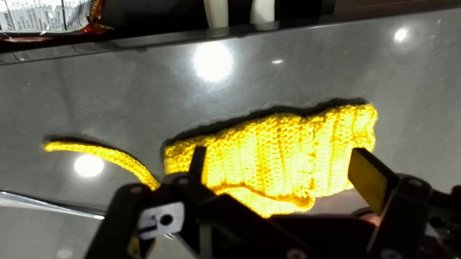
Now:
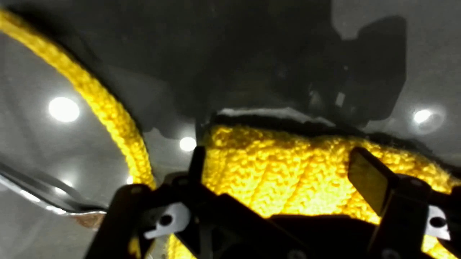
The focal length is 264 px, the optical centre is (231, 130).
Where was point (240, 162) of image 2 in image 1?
[183, 160]
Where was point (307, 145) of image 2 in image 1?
[214, 136]
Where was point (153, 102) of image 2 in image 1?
[130, 148]
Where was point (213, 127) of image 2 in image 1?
[165, 149]
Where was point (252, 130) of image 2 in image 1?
[183, 142]
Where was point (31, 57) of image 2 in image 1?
[68, 153]
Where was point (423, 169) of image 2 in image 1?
[281, 122]
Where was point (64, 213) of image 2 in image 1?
hidden
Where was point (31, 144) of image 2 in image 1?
[84, 192]
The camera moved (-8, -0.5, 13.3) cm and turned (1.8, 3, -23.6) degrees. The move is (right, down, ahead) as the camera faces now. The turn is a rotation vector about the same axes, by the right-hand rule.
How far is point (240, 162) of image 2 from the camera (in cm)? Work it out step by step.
Match in image 1: (183, 160)
Lens distortion: small
Corrected for the turn = (183, 160) rotated by (-1.8, -3, 23.6) degrees = (159, 144)
Disparity in x = 159 - 240 = -81 px
Pixels from centre = 159 - 231 = -72 px
Depth = (focal length * move right - pixels from centre * move ahead) / disparity = (264 * (-8) - (-72) * 13.3) / (-81) = (-2112 - (-957.6)) / (-81) = -1154.4 / (-81) = 14.3 cm
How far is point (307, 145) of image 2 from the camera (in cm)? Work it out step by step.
Match in image 1: (214, 136)
Lens distortion: small
Corrected for the turn = (214, 136) rotated by (-1.8, -3, 23.6) degrees = (198, 134)
Disparity in x = 198 - 307 = -109 px
Pixels from centre = 198 - 231 = -33 px
Depth = (focal length * move right - pixels from centre * move ahead) / disparity = (264 * (-8) - (-33) * 13.3) / (-109) = (-2112 - (-438.9)) / (-109) = -1673.1 / (-109) = 15.3 cm
